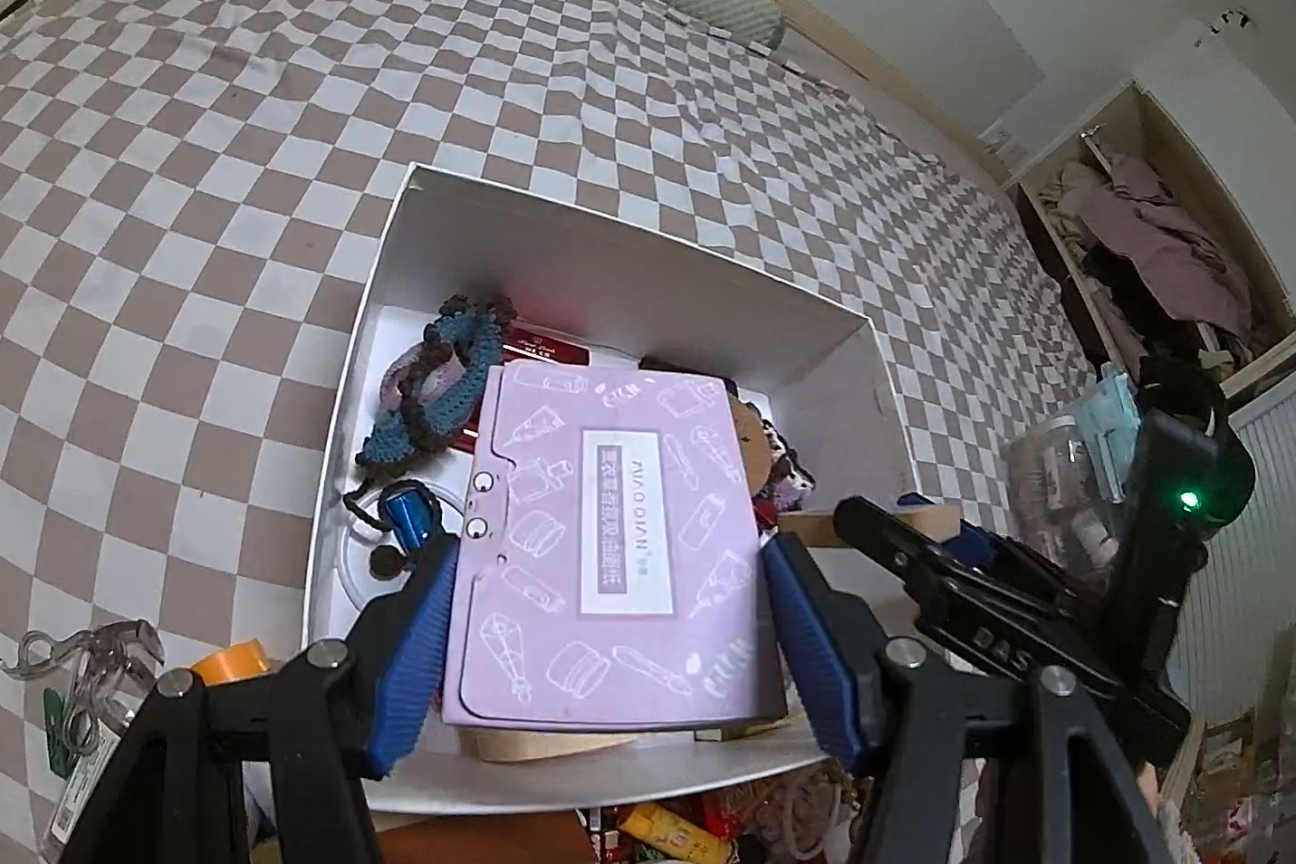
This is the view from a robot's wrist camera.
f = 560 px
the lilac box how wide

6.3 centimeters

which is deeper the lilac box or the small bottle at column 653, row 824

the small bottle

